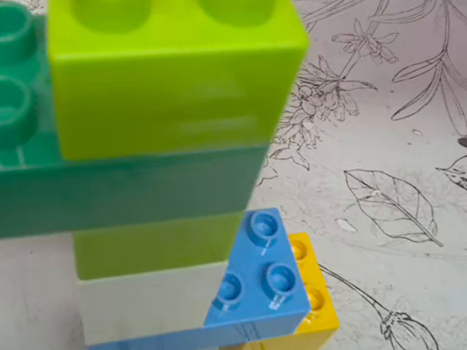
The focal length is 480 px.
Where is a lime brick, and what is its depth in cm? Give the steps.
Location: (177, 41)
Edges: (49, 23), (292, 4)
Apparent span = sqrt((292 - 49)**2 + (23 - 4)**2) = 244 px
Actual span ~ 3.1 cm
Depth = focal length * actual span / apparent span = 480 * 3.1 / 244 = 6.1 cm
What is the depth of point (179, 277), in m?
0.104
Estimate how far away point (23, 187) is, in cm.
6.8
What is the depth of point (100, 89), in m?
0.058
